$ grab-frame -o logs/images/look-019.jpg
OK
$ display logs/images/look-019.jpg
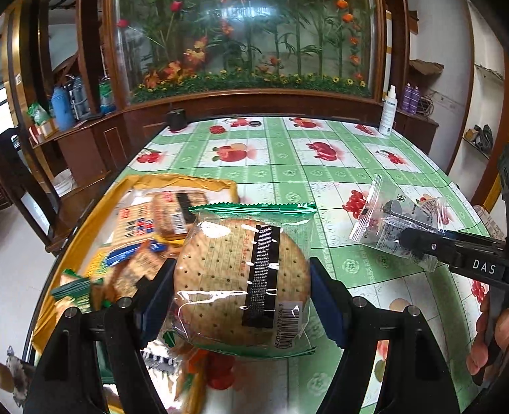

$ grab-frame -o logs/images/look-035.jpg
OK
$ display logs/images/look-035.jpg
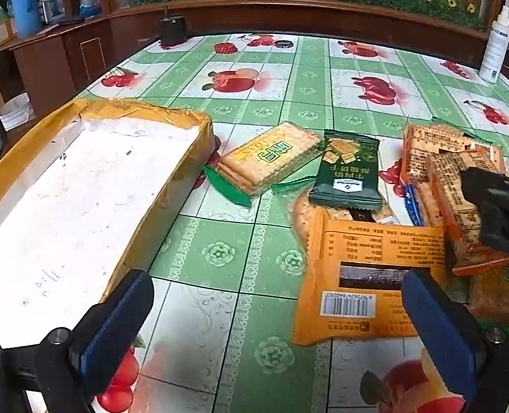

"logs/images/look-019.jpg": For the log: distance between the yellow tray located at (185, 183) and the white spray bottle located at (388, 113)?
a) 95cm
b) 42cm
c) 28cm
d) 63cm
d)

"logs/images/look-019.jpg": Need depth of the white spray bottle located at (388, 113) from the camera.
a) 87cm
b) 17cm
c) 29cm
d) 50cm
d)

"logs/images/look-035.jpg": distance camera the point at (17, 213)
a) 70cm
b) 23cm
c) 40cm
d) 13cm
b)

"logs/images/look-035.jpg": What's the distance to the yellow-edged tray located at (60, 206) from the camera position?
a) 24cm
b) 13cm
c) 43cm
a)

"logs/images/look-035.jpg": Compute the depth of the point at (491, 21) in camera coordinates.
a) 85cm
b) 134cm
a)

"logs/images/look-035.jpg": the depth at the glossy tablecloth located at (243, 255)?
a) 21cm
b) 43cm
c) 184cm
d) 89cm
a)

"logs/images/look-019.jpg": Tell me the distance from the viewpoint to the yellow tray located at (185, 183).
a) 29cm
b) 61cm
a)

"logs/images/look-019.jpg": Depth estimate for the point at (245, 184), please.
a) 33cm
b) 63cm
a)

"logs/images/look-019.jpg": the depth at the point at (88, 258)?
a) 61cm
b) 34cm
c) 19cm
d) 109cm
c)

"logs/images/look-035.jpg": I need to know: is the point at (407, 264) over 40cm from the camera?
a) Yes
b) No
b)

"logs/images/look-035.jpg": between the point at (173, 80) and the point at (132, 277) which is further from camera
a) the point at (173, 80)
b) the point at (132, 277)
a)

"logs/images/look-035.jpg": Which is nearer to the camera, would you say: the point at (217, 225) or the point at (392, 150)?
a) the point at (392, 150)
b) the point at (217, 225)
b)

